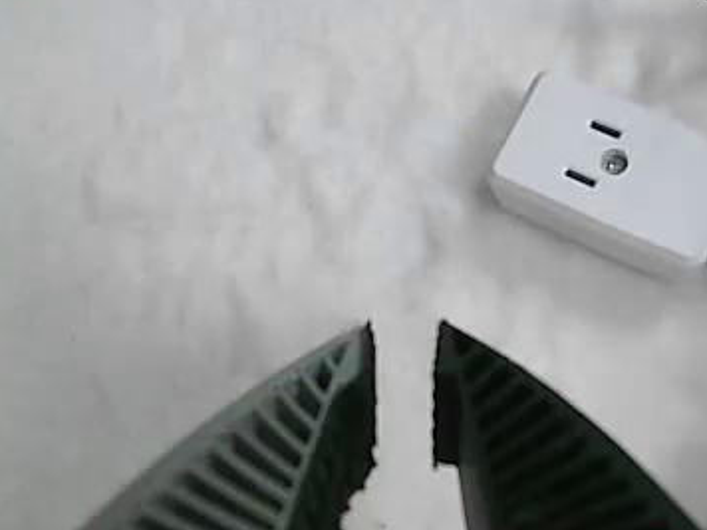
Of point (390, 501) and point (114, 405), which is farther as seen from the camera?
point (114, 405)

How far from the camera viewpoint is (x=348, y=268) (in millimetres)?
216

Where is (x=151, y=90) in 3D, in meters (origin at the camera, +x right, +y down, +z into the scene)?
(-0.055, -0.048, 0.249)

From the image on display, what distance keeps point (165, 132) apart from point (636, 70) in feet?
0.406

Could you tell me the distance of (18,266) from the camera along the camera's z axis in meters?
0.243

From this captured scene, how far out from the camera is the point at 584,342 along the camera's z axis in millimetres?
195

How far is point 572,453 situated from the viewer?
0.338 ft

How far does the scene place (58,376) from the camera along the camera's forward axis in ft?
0.752

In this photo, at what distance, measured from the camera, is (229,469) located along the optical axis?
0.335 feet

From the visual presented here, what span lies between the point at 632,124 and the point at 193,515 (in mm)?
131

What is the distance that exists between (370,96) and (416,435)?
3.39 inches

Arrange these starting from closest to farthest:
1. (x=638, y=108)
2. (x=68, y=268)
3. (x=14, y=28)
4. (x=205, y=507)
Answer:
(x=205, y=507), (x=638, y=108), (x=68, y=268), (x=14, y=28)

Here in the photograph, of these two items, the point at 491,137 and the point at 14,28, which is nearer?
the point at 491,137

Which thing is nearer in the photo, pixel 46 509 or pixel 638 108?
pixel 638 108

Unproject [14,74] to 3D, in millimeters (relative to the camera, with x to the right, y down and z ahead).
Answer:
(-97, -55, 264)

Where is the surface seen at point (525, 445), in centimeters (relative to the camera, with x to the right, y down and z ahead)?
(2.0, 2.1, 10.6)

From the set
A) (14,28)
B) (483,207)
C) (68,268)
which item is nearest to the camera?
(483,207)

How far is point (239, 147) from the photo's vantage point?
0.235 m

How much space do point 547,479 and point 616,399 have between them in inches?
3.79

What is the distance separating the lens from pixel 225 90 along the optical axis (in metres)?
0.242

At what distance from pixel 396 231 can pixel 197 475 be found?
0.397ft

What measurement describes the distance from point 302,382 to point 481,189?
10.6 cm

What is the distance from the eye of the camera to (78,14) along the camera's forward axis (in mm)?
265
